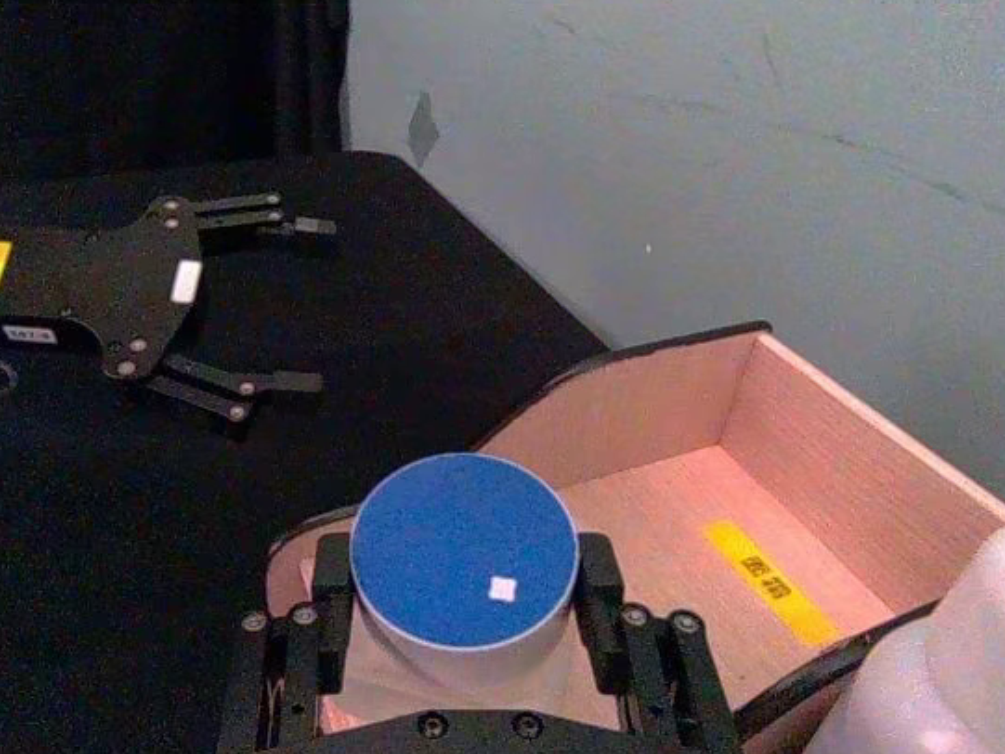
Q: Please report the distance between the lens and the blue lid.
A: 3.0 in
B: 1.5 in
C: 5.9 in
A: C
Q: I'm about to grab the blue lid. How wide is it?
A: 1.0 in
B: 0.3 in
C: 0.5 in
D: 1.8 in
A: D
